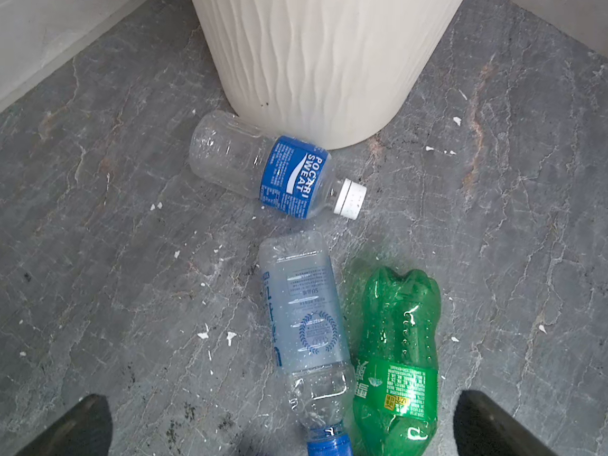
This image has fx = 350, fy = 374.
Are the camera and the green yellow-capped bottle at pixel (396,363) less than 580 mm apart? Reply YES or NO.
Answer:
YES
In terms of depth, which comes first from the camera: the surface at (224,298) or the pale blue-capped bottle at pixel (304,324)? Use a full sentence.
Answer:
Comparing how far the surface at (224,298) and the pale blue-capped bottle at pixel (304,324) are from the camera, the nearer is the pale blue-capped bottle at pixel (304,324).
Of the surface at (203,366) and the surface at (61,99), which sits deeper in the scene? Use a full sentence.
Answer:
Of the surface at (203,366) and the surface at (61,99), the camera is farther from the surface at (61,99).
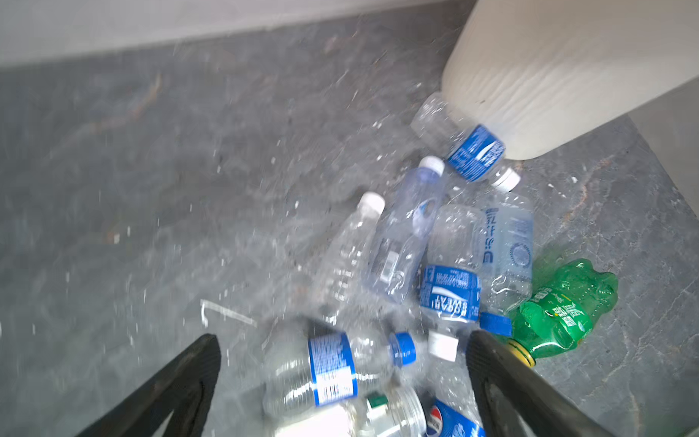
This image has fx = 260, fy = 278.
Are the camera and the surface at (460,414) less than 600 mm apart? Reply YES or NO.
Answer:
YES
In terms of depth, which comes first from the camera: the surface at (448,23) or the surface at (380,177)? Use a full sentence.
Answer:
Comparing how far the surface at (448,23) and the surface at (380,177) are from the camera, the nearer is the surface at (380,177).
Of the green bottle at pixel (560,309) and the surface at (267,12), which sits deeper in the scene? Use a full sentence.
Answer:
Of the green bottle at pixel (560,309) and the surface at (267,12), the camera is farther from the surface at (267,12).
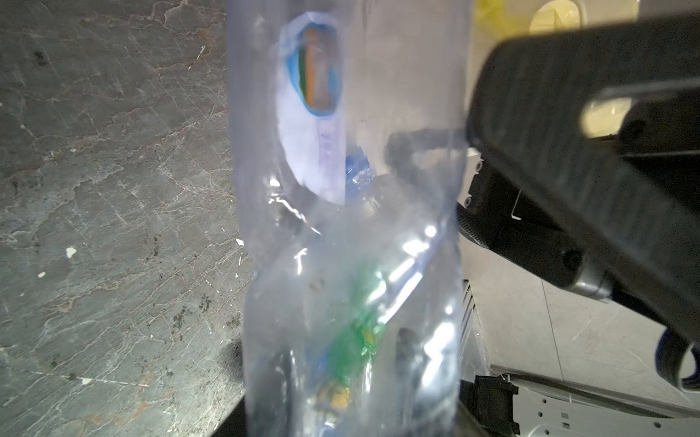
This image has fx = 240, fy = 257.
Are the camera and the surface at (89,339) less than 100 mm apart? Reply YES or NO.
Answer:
NO
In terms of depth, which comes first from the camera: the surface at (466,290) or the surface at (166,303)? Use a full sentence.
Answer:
Comparing how far the surface at (466,290) and the surface at (166,303) are from the camera, the nearer is the surface at (166,303).
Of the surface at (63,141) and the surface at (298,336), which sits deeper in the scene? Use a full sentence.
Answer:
Of the surface at (63,141) and the surface at (298,336), the camera is farther from the surface at (63,141).
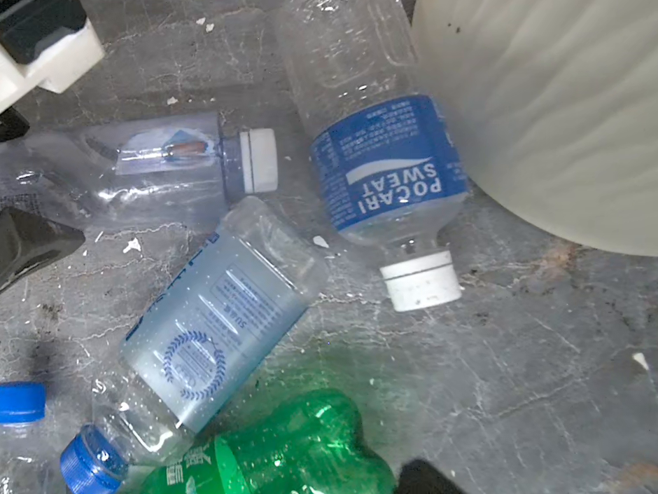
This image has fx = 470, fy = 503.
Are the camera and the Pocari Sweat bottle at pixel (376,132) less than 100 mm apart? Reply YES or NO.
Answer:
NO
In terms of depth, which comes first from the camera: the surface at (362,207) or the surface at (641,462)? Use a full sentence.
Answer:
Comparing how far the surface at (362,207) and the surface at (641,462) are from the camera, the nearer is the surface at (362,207).
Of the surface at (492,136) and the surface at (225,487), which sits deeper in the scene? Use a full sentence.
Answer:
Of the surface at (492,136) and the surface at (225,487), the camera is farther from the surface at (492,136).
